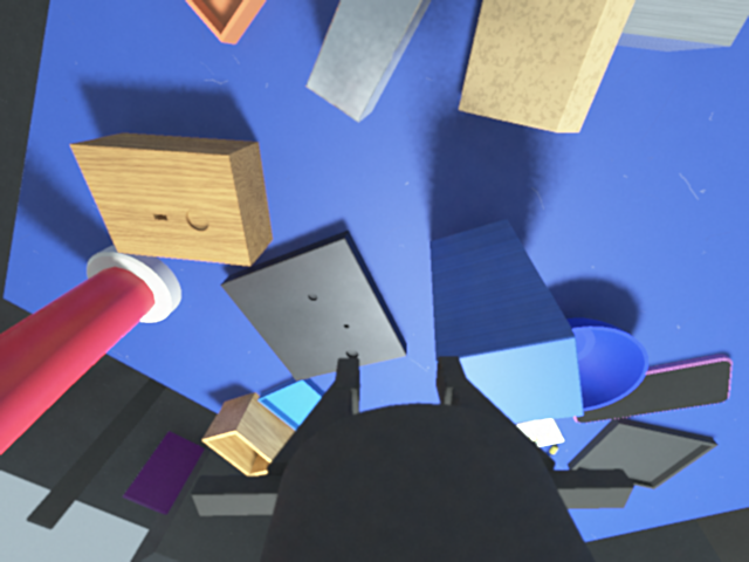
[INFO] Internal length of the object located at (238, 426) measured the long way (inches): 3
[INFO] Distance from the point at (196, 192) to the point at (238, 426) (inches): 12
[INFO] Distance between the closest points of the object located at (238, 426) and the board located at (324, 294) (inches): 4
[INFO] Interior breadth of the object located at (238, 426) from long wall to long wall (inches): 2
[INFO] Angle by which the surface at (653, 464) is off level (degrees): 0
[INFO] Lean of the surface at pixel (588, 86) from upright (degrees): 49
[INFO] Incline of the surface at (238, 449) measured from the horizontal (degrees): 90
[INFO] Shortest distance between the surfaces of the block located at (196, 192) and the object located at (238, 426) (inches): 9
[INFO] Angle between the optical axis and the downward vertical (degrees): 34
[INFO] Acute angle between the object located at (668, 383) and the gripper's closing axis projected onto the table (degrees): 25
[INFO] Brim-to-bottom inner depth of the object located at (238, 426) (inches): 2
